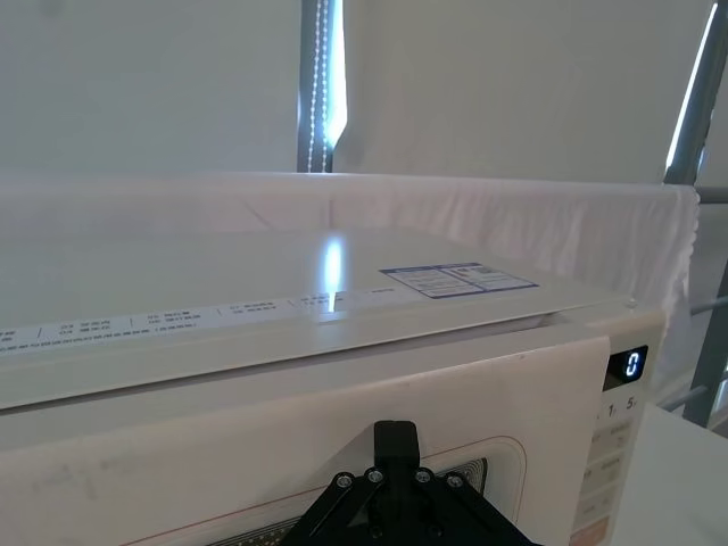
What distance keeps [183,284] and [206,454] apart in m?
0.128

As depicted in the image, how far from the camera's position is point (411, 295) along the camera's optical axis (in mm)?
267

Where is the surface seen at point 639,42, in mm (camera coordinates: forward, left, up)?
(1200, -730, 620)

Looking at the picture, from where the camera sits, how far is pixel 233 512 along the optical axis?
0.163 meters

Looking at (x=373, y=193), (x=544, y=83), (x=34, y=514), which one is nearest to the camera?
(x=34, y=514)

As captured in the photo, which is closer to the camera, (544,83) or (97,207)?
(97,207)

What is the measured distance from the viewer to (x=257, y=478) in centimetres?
16.3

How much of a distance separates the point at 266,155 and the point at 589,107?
2.871 ft

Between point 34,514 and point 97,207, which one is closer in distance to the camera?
point 34,514

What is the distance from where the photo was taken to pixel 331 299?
0.247 m

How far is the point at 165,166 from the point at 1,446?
0.575 meters

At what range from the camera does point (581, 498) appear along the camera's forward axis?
286 millimetres

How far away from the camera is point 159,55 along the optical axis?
0.606 meters

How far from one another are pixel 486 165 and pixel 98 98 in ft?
2.405

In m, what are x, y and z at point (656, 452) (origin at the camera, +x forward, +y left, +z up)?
(0.570, -0.368, -0.229)

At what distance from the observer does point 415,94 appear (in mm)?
838

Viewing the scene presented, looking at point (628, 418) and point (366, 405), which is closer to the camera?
point (366, 405)

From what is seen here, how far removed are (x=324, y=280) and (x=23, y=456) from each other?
6.93 inches

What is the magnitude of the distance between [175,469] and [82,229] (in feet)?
1.079

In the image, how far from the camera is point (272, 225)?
19.54 inches

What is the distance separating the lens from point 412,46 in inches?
31.71

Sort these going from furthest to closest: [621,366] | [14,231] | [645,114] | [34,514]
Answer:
[645,114] → [14,231] → [621,366] → [34,514]

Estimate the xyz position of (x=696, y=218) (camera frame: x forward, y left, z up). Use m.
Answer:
(1.095, -0.805, 0.132)
